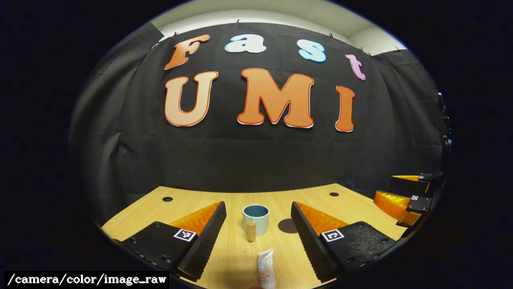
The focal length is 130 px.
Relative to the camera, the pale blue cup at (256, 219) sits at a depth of 0.326 m.
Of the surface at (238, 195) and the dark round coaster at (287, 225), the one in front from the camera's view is the dark round coaster at (287, 225).
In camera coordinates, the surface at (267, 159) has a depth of 0.695 m.
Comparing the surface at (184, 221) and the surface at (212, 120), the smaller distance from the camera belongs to the surface at (184, 221).
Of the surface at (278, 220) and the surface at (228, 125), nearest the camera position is the surface at (278, 220).
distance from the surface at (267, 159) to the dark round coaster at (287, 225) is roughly 0.402 m
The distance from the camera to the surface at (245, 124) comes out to 0.648 m.
